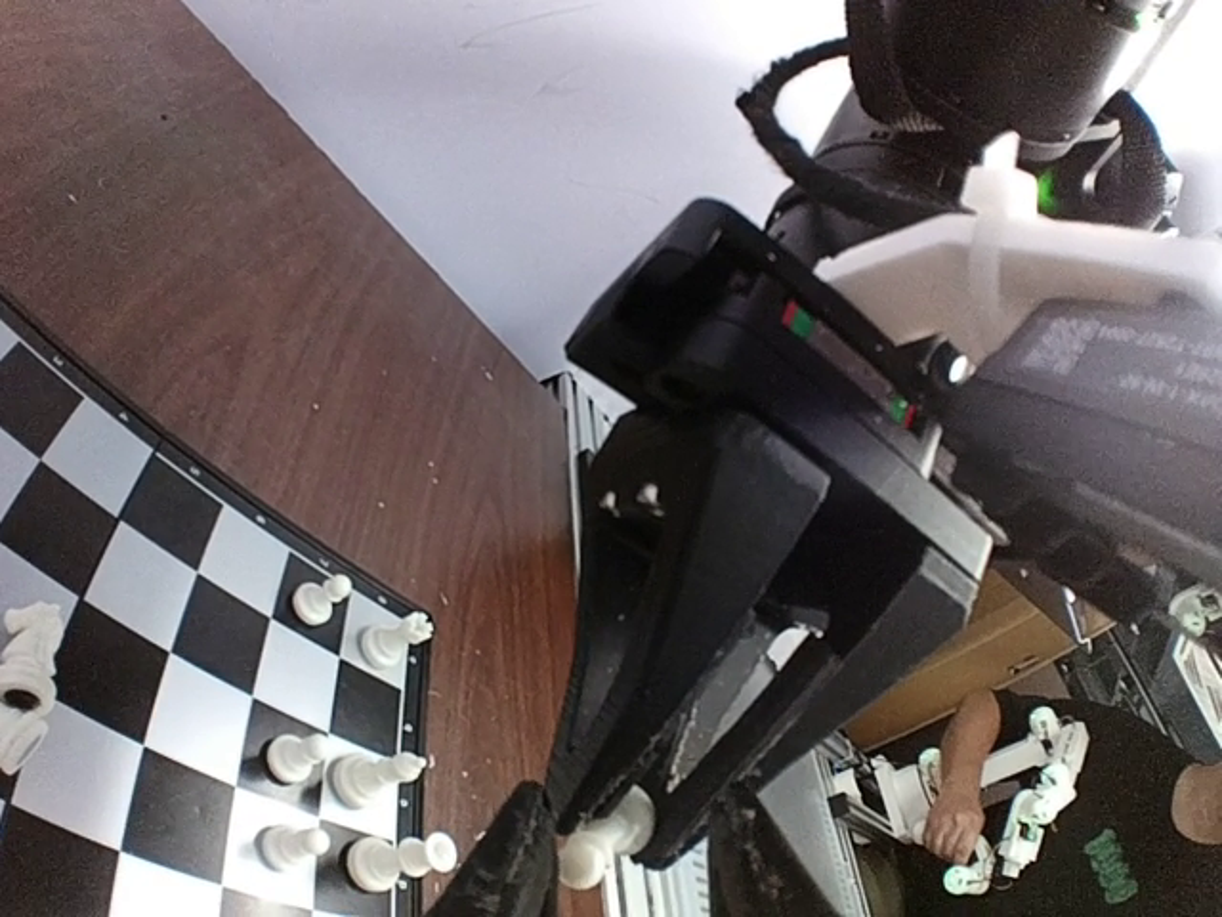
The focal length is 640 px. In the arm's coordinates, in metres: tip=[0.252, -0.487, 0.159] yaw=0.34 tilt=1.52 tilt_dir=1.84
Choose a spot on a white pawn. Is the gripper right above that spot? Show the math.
White pawn: pixel (316, 600)
Going straight down, the gripper lands at: (583, 827)
Error right in the image: about -0.027 m
Error up in the image: about 0.107 m
Image right, in the arm's axes = (cos(yaw), sin(yaw)) = (cos(0.34), sin(0.34)) = (0.943, 0.333)
Image up, in the arm's axes = (-sin(yaw), cos(yaw)) = (-0.333, 0.943)
Move = error right * image right + error up * image up = -0.027 * (0.943, 0.333) + 0.107 * (-0.333, 0.943) = (-0.061, 0.092) m
New position = tip + move = (0.252, -0.487) + (-0.061, 0.092) = (0.191, -0.395) m
Length of the move = sqrt((-0.061)^2 + 0.092^2) = 0.110 m
Lined up (within 0.02 m)? 0.110 >= 0.02, so no
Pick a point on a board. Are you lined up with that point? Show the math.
Board: pixel (188, 663)
Going straight down, the gripper lands at: (583, 827)
Error right in the image: about -0.051 m
Error up in the image: about 0.054 m
Image right, in the arm's axes = (cos(yaw), sin(yaw)) = (cos(0.34), sin(0.34)) = (0.943, 0.333)
Image up, in the arm's axes = (-sin(yaw), cos(yaw)) = (-0.333, 0.943)
Move = error right * image right + error up * image up = -0.051 * (0.943, 0.333) + 0.054 * (-0.333, 0.943) = (-0.066, 0.034) m
New position = tip + move = (0.252, -0.487) + (-0.066, 0.034) = (0.186, -0.453) m
Length of the move = sqrt((-0.066)^2 + 0.034^2) = 0.074 m
Lined up (within 0.02 m)? 0.074 >= 0.02, so no
